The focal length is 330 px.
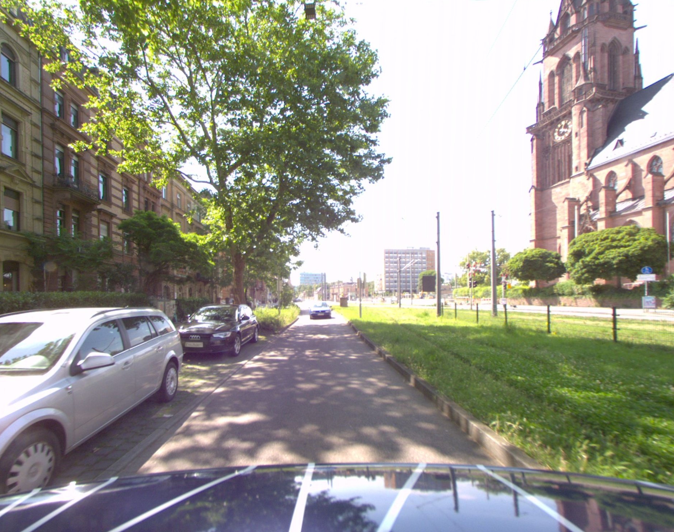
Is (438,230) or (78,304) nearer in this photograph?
(78,304)

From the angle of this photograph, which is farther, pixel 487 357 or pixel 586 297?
pixel 586 297

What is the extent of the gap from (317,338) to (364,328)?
3.00m

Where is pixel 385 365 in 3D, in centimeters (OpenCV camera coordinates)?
(112, 240, 780)

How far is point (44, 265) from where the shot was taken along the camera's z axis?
17485 mm

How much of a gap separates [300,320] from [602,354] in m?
20.4

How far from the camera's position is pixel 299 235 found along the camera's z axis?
22.2 meters

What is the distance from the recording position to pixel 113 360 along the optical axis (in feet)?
11.6

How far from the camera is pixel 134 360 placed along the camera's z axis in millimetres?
3918

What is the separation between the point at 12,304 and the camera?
30.6ft

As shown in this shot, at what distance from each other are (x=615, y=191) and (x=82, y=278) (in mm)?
60722

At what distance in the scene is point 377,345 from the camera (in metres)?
10.8

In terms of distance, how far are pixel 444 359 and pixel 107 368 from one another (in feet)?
22.9

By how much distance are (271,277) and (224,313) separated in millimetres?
39316

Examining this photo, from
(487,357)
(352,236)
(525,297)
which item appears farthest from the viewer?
(525,297)

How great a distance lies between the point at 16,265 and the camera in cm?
1619

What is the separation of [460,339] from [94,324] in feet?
36.1

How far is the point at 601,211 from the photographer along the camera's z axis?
158ft

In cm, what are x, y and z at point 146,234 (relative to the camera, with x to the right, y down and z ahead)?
(-1121, -182, 1869)

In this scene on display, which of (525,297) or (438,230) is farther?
(525,297)

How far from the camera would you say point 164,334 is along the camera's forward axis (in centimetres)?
512

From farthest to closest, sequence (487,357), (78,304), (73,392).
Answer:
(78,304) > (487,357) > (73,392)

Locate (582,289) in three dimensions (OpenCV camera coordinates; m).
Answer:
(26.89, 2.84, 38.49)
